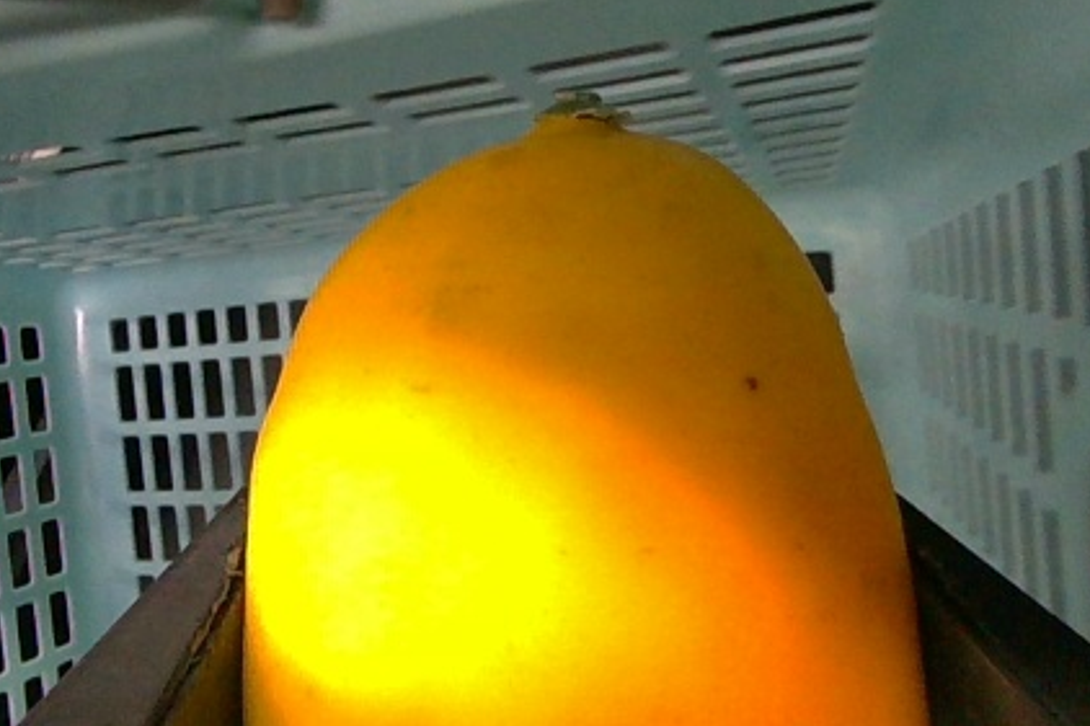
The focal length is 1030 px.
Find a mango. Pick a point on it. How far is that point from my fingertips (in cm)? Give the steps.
Where the fingertips would meet: pixel (544, 517), depth: about 10.0 cm
Mango: pixel (582, 507), depth: about 6.9 cm
Forward = object depth - fingertip depth = 6.9 - 10.0 = -3.1 cm
Right of the fingertips: about 0.0 cm
Down from the fingertips: about -0.8 cm
Total distance = sqrt(forward^2 + right^2 + down^2) = sqrt((-3.1)^2 + 0.0^2 + (-0.8)^2) = 3.2 cm
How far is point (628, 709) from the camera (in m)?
0.07
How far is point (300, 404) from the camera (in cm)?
8.1
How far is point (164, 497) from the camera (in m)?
0.39
